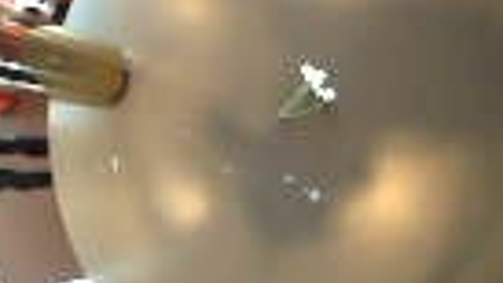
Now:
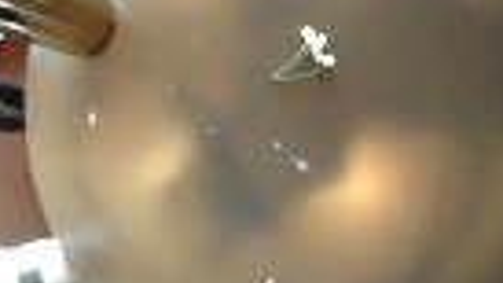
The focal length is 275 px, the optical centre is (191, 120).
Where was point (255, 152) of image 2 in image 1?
[271, 185]
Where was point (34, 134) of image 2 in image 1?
[61, 184]
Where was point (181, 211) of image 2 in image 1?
[207, 245]
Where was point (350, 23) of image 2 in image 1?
[353, 49]
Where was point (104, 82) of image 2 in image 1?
[124, 129]
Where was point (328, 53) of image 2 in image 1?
[328, 87]
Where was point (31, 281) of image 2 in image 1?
out of view
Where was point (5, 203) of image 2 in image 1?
[37, 251]
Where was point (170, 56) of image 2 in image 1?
[184, 99]
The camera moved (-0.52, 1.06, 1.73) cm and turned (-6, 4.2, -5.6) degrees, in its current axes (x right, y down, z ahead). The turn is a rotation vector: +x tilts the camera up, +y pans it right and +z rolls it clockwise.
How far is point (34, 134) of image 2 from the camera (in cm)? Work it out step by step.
Same point in image 1: (61, 184)
Lens distortion: too large to triangulate
Estimated depth ~ 46.4 cm
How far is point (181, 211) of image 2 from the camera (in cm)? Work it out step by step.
Same point in image 1: (207, 245)
Lens distortion: too large to triangulate
Estimated depth ~ 28.5 cm
